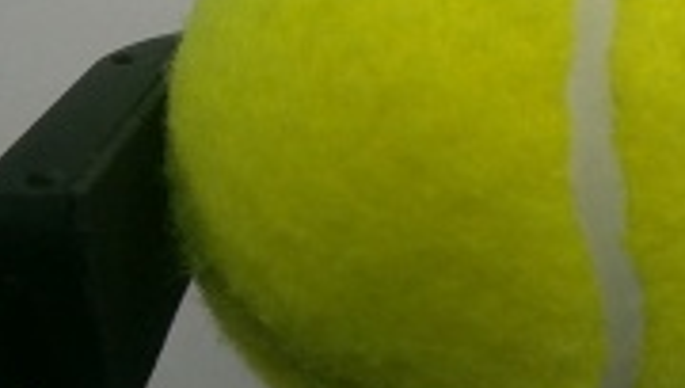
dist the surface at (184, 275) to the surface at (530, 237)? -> Roughly 4.7cm
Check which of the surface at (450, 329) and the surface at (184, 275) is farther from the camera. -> The surface at (184, 275)
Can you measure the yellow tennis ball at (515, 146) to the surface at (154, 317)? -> Roughly 4.5cm
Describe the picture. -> A close-up shows a fuzzy yellow-green tennis ball with a pale seam, next to a dark angular part on the left, against a plain greyish background.
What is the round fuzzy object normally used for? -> It is normally hit back and forth with rackets in a game of tennis.
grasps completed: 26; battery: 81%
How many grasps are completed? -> 26 grasps
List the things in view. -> A yellow-green tennis ball and a dark, angular part that looks like a gripper finger are in view, against a plain greyish background.
